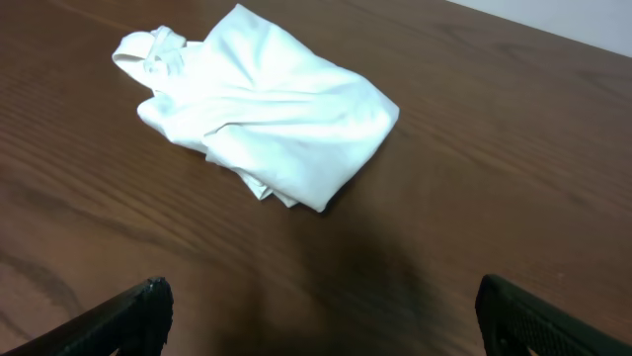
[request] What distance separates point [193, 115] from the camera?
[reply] 219mm.
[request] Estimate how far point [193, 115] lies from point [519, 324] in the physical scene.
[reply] 212mm.
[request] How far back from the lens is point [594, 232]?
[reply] 264mm.
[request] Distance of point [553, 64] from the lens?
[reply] 429mm.
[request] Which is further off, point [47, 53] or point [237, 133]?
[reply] Point [47, 53].
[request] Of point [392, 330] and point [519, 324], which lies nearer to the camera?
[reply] Point [519, 324].
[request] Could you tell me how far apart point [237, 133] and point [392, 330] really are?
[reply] 158mm.
